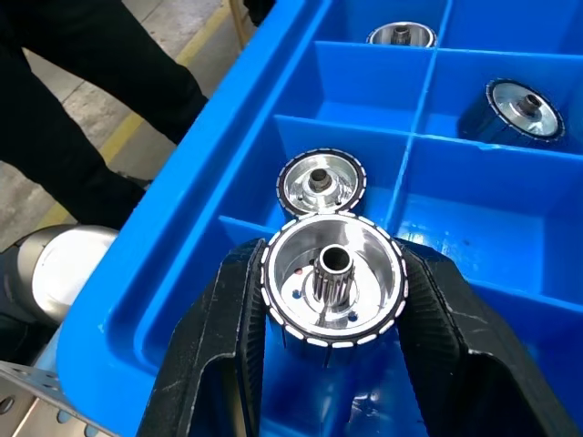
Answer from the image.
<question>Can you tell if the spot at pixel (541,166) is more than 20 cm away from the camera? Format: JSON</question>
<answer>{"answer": false}</answer>
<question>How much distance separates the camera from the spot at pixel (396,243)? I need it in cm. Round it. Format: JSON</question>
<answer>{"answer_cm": 9}</answer>
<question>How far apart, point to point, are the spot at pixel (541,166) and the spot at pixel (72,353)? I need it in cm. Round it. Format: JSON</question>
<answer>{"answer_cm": 16}</answer>
